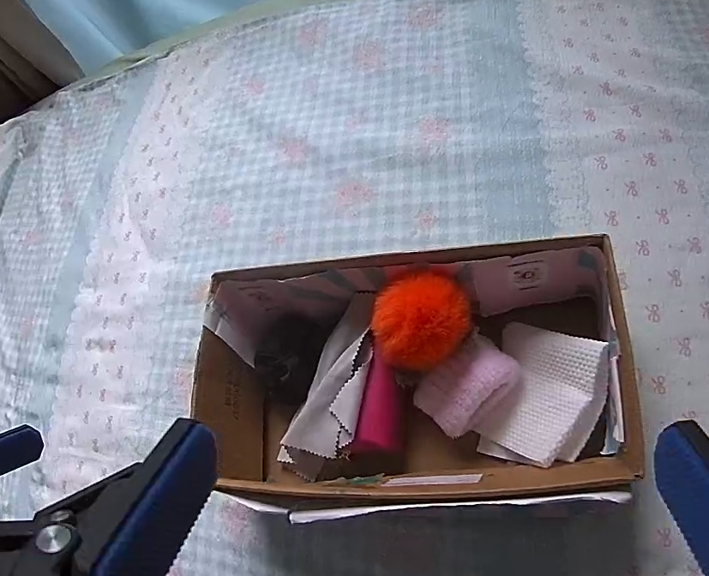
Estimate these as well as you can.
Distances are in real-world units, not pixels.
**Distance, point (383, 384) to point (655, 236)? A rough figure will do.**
~27 centimeters

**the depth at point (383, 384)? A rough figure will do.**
Estimated at 40 centimeters.

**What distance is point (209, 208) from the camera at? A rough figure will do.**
The depth is 62 centimeters.

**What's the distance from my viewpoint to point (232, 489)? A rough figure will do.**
That's 35 centimeters.

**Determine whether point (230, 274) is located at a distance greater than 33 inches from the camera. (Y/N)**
N

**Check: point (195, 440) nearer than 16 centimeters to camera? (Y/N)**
Y

